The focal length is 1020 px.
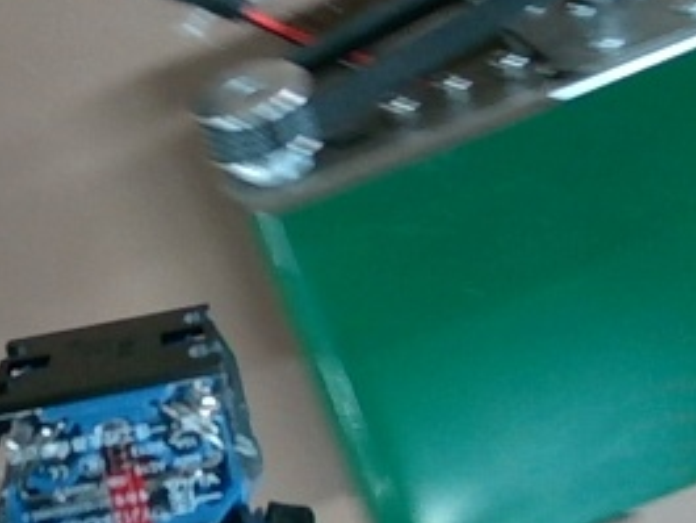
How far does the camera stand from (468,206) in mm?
261

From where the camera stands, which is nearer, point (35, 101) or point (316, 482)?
point (35, 101)

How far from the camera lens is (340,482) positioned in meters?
0.396

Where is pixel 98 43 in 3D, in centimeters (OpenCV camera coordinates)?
(-7.1, -6.2, 27.9)

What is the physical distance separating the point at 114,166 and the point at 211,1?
0.059 metres

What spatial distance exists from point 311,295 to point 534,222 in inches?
2.37

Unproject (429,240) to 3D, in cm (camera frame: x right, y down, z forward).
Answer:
(2.0, -0.6, 26.3)

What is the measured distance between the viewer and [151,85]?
0.953 feet

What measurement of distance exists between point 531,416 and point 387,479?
0.148 ft

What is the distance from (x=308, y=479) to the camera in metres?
0.391

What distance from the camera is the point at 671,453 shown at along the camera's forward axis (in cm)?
32.7

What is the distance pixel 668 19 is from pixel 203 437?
178 mm

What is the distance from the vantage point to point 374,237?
25.8cm

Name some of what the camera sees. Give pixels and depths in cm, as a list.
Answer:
- long dark-green conveyor belt (673,227): 28.3 cm

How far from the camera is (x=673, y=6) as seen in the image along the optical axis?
26.5 centimetres

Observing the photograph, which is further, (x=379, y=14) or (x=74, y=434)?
(x=379, y=14)

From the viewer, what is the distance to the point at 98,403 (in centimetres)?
13.8

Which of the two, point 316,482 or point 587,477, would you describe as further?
point 316,482
